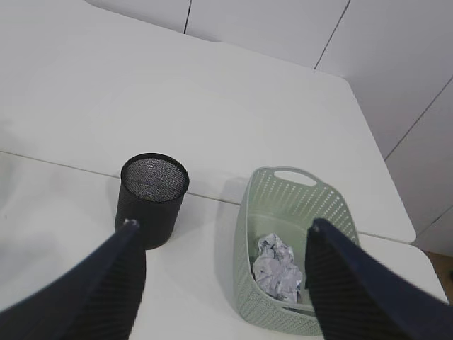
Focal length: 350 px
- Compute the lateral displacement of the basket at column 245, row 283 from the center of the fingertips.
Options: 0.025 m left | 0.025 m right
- 0.025 m right
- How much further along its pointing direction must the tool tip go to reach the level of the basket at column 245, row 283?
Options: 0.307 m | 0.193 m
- 0.193 m
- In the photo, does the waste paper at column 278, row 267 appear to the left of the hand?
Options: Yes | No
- No
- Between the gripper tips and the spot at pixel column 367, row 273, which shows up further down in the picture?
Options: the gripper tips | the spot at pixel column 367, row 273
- the spot at pixel column 367, row 273
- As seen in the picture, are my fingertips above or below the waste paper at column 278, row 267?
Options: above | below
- above
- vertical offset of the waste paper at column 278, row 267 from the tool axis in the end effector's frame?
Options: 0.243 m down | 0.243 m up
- 0.243 m down
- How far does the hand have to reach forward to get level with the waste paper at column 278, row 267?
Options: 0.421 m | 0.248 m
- 0.248 m
